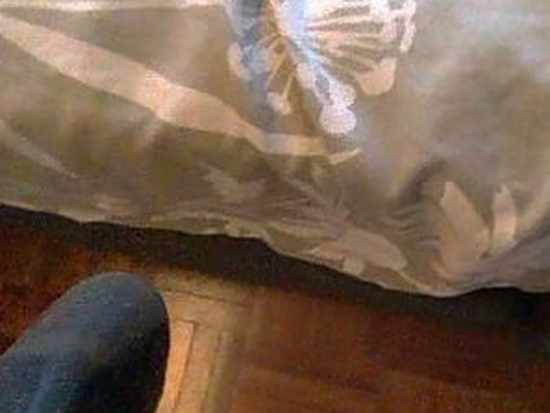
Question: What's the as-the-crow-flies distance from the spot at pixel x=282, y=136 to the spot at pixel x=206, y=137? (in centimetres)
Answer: 2.8 centimetres

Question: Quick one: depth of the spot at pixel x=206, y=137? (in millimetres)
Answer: 263 millimetres

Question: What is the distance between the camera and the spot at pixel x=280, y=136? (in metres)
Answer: 0.251 metres

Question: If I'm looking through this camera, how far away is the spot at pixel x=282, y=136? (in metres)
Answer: 0.251 metres

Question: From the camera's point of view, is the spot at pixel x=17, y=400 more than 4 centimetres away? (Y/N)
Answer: Y

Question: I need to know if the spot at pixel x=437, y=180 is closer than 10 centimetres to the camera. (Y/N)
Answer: N

